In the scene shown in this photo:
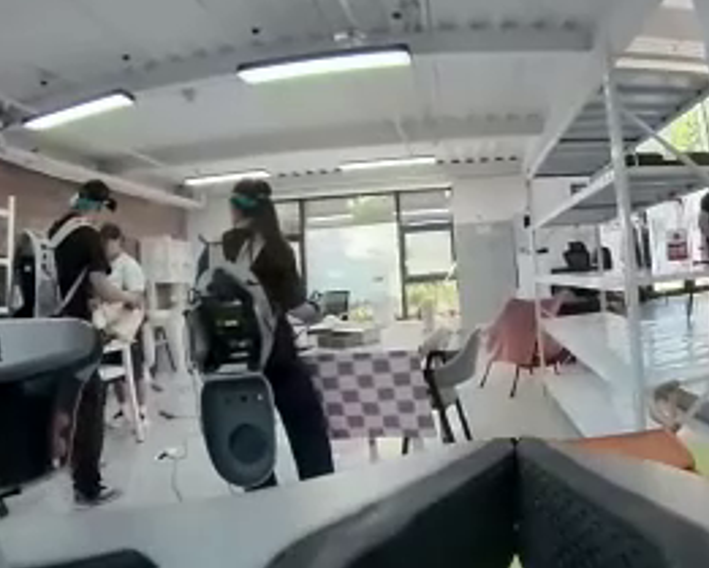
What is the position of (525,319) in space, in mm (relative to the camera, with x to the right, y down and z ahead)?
(1431, 330, 3321)

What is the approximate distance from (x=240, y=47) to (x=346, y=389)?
2753mm

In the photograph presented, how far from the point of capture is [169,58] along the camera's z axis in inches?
130.23

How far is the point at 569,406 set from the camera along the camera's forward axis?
249.3 cm

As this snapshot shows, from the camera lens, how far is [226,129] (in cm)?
501.0

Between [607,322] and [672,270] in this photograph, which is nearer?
[672,270]

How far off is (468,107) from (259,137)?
2.652 metres

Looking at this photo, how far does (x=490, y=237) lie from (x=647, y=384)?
4.454 metres

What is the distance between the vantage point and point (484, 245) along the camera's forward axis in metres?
5.536

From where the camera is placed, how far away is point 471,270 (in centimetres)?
559.8

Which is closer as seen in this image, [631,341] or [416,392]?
[631,341]

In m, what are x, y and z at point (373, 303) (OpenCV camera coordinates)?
(0.255, 0.267, 5.924)

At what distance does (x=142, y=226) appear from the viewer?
6335mm

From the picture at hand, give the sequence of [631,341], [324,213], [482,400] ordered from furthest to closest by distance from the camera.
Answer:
[324,213]
[482,400]
[631,341]

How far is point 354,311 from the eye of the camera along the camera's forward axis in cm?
598.0

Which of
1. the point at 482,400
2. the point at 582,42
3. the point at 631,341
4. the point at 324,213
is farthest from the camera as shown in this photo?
the point at 324,213

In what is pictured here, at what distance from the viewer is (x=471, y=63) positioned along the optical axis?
329.1cm

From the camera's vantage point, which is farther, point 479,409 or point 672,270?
point 479,409

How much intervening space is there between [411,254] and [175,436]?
358.6cm

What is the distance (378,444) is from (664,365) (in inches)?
82.05

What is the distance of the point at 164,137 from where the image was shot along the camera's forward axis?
5241 millimetres

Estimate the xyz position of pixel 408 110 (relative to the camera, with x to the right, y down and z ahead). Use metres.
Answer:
(0.519, -1.941, 4.405)

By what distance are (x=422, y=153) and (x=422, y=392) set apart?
151.21 inches
